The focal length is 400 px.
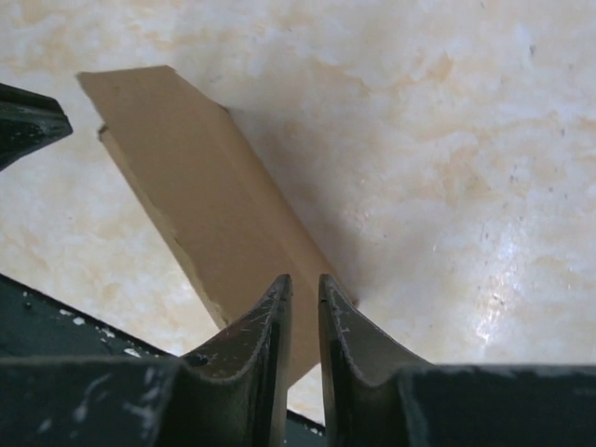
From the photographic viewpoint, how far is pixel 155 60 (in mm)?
330

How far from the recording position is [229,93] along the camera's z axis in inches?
12.35

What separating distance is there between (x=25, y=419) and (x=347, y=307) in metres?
0.083

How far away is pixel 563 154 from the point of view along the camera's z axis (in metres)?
0.251

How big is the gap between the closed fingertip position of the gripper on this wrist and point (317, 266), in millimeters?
111

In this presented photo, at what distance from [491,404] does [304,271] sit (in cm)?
19.4

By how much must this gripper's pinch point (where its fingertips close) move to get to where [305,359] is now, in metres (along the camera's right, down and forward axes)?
(0.001, 0.045, 0.046)

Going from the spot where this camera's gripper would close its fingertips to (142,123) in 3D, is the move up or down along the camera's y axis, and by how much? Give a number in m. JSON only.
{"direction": "up", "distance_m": 0.071}

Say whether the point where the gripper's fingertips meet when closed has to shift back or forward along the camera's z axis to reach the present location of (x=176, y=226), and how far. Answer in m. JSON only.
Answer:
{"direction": "forward", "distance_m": 0.040}

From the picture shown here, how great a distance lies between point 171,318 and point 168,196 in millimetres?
183

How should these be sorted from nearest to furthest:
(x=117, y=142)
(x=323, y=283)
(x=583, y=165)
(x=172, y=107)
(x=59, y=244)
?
1. (x=323, y=283)
2. (x=117, y=142)
3. (x=172, y=107)
4. (x=583, y=165)
5. (x=59, y=244)

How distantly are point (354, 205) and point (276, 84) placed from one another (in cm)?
10.8

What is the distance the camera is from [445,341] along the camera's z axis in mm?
281

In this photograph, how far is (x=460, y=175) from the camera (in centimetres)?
27.0

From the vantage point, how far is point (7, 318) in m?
0.393

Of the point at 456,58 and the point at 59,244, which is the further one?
the point at 59,244

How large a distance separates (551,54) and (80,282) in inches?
16.15

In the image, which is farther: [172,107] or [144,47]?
[144,47]

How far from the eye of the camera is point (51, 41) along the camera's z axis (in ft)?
1.171

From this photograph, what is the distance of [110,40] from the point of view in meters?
0.340

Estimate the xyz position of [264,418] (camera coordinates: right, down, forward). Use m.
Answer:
(-0.006, 0.033, 0.069)

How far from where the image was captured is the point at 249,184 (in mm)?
228

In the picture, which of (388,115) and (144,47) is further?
(144,47)

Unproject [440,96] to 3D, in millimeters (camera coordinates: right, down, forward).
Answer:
(98, -87, 270)

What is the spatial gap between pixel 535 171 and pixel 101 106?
25.7 cm

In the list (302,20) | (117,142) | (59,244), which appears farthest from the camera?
(59,244)

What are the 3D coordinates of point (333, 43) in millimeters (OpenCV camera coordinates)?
(26, -129, 288)
